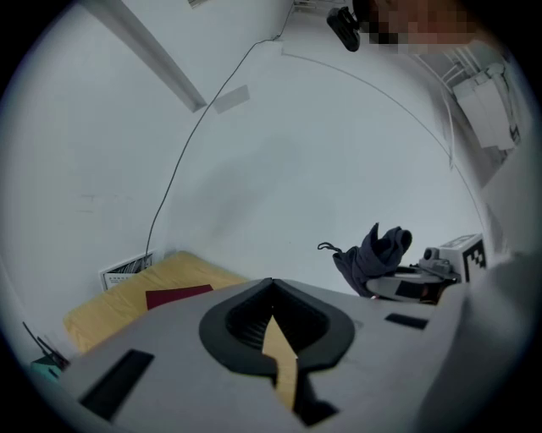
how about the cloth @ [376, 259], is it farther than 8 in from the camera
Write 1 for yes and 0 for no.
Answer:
0
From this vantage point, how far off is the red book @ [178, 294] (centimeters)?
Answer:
approximately 31.1 cm
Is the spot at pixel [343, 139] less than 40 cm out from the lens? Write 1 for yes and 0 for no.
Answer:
0
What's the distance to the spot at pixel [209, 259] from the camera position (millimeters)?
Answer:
approximately 636 mm
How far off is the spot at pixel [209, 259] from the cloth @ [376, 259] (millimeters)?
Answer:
approximately 717 mm
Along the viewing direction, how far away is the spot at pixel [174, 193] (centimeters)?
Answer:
approximately 56.3 cm
